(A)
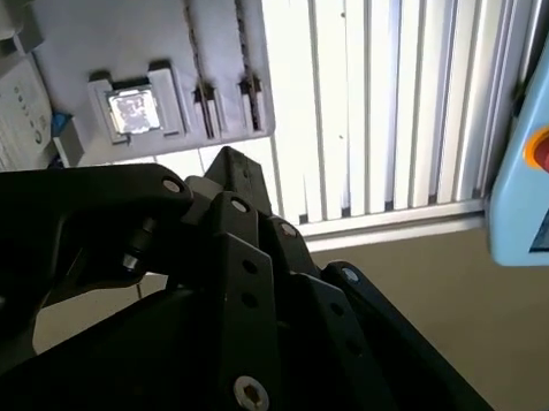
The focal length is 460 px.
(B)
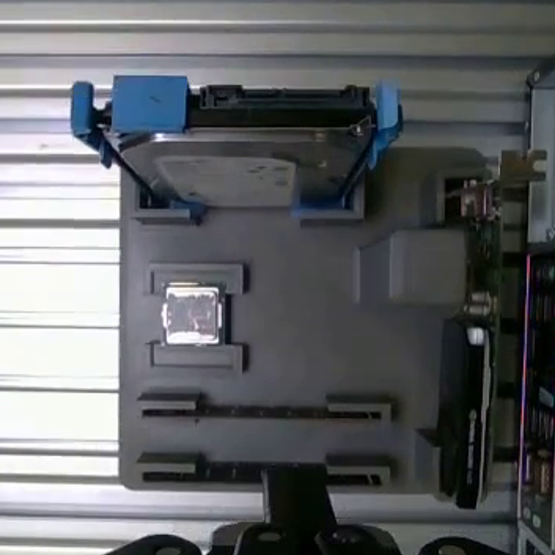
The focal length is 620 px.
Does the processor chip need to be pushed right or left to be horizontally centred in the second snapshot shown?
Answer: Right.
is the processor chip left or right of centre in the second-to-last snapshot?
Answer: Left.
